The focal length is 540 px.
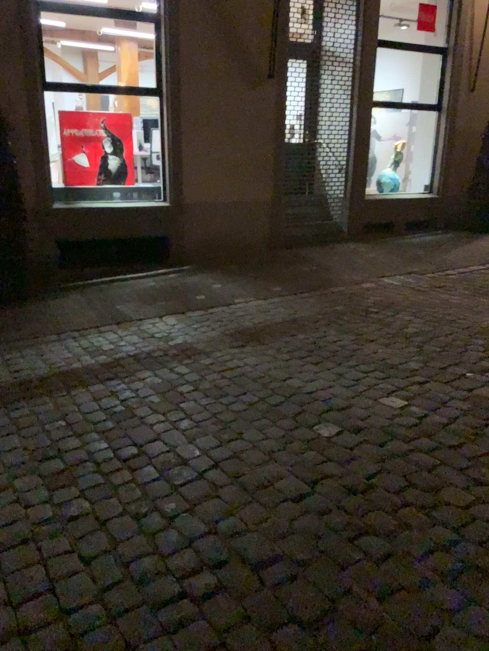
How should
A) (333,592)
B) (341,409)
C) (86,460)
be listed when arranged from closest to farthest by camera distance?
(333,592)
(86,460)
(341,409)

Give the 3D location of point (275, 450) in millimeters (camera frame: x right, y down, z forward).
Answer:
(160, 667, 2740)

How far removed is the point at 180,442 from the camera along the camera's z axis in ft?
9.45

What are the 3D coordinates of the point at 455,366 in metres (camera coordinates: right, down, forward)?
(1.44, 0.33, 3.69)

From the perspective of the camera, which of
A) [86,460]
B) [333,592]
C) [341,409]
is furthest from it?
[341,409]

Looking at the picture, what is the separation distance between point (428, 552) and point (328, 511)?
42 cm

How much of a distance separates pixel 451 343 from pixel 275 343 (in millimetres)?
1355

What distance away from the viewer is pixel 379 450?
105 inches

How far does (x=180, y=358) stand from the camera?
13.7 ft

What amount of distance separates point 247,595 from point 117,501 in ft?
2.71

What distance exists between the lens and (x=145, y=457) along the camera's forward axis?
2.74 meters

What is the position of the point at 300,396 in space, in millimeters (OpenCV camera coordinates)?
(356, 489, 3379)

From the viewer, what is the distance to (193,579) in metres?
1.89

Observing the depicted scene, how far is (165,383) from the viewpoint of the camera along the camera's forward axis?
3.71 meters

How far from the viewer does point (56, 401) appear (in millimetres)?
3551

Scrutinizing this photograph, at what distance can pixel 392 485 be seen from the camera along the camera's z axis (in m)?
2.36

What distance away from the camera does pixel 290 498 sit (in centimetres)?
231

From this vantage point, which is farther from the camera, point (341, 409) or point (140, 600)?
point (341, 409)

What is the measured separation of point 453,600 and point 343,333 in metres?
2.97

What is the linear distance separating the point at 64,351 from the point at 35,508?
2.36 m

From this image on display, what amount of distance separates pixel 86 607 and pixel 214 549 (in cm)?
48
